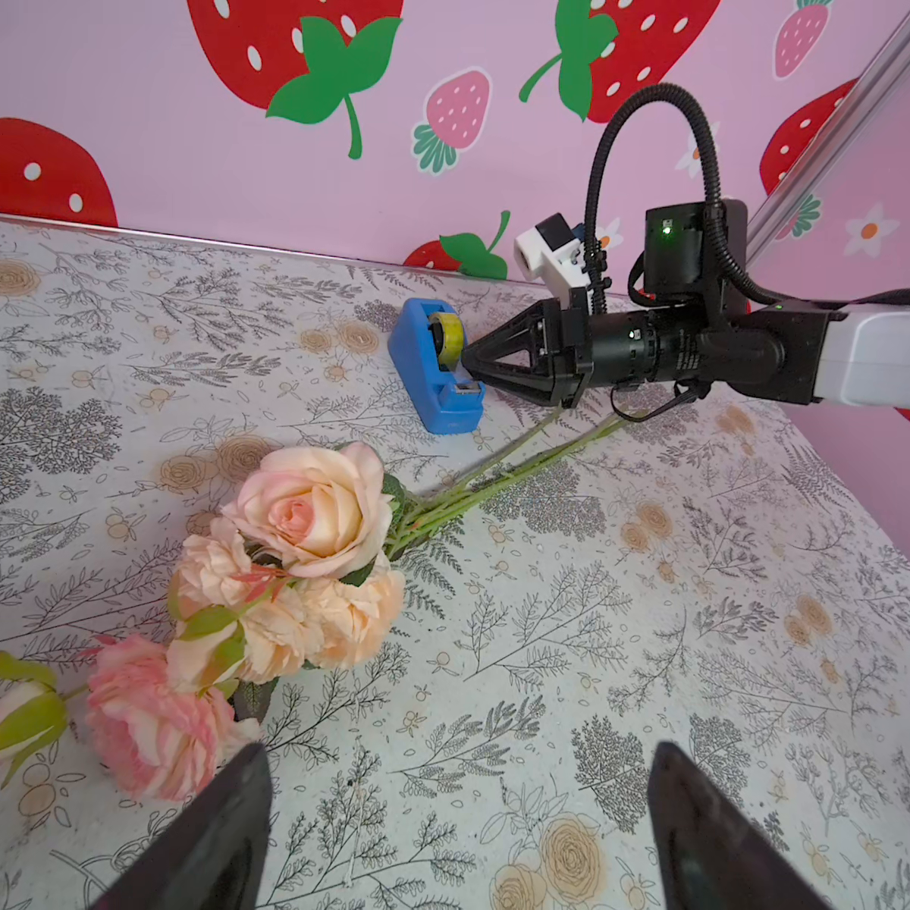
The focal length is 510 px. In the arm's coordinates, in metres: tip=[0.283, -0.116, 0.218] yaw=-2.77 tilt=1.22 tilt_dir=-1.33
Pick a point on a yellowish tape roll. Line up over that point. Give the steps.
Yellowish tape roll: pixel (447, 320)
Spot straight below the gripper: (321, 879)
Error right in the picture ≈ 0.032 m
Error up in the picture ≈ 0.355 m
Picture right, in the arm's axes = (cos(yaw), sin(yaw)) = (cos(-2.77), sin(-2.77)) = (-0.932, -0.363)
Picture up, in the arm's axes = (-sin(yaw), cos(yaw)) = (0.363, -0.932)
Move = error right * picture right + error up * picture up = 0.032 * (-0.932, -0.363) + 0.355 * (0.363, -0.932) = (0.099, -0.342) m
New position = tip + move = (0.283, -0.116) + (0.099, -0.342) = (0.382, -0.458) m
Length of the move = sqrt(0.099^2 + (-0.342)^2) = 0.356 m
Lined up to begin with (within 0.02 m)? 0.356 >= 0.02, so no
